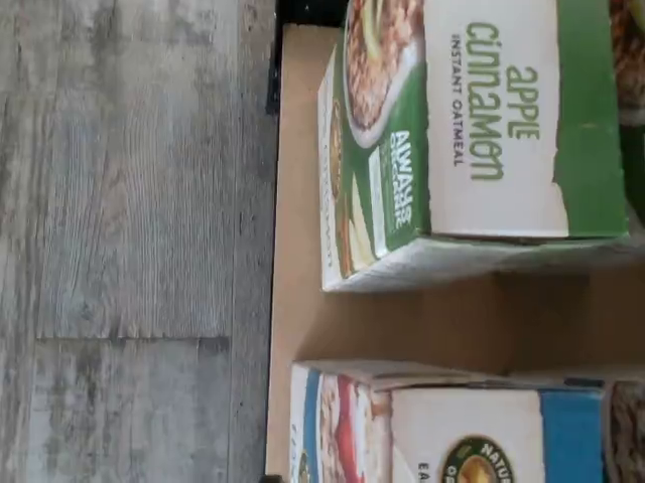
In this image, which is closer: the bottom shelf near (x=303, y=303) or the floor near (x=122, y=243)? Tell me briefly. Should be the bottom shelf.
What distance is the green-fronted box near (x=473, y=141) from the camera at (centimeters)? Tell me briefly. Roughly 17.6 cm from the viewpoint.
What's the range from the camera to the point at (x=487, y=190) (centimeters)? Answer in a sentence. That's 17.5 cm.
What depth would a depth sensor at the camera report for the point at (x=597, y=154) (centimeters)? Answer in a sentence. I'd say 18.2 cm.
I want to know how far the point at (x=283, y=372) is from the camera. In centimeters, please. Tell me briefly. About 35.9 cm from the camera.
